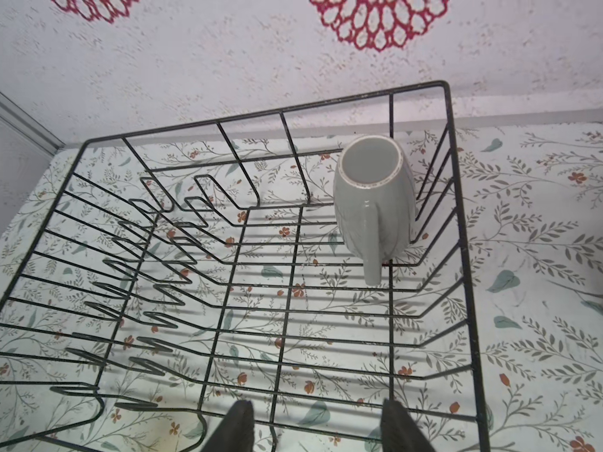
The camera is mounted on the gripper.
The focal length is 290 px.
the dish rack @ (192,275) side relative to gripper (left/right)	Left
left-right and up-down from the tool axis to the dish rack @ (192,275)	Left 174 mm, down 115 mm
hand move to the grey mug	Right 43 mm, up 24 mm, forward 162 mm
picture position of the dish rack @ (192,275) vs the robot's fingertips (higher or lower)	Higher
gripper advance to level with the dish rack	280 mm
